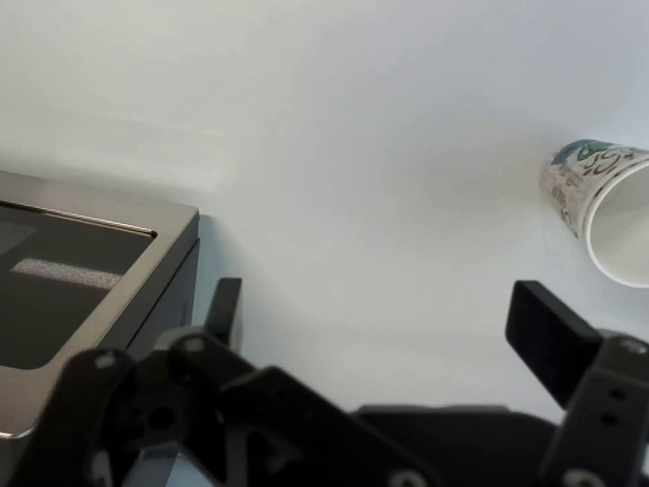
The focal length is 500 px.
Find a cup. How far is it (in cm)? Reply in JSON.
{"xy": [627, 193], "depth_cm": 38.8}
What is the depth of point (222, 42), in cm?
41.1
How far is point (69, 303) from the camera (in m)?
0.30
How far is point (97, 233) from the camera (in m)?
0.38
